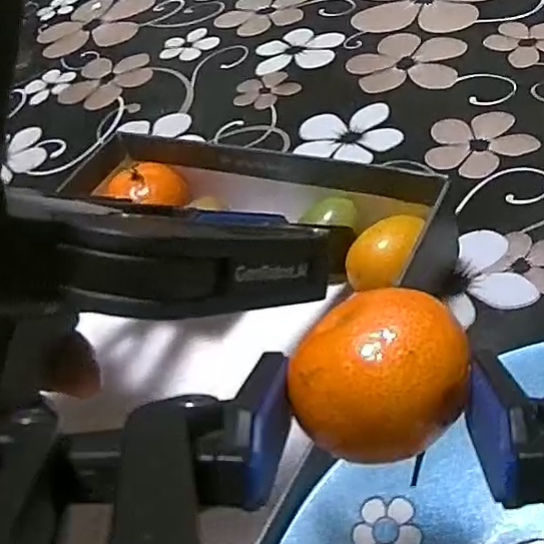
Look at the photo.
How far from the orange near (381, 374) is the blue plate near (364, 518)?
Roughly 4 in

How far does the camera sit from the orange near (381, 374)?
Roughly 5 in

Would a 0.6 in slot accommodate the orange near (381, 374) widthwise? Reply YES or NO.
NO

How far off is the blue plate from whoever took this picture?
Roughly 8 in

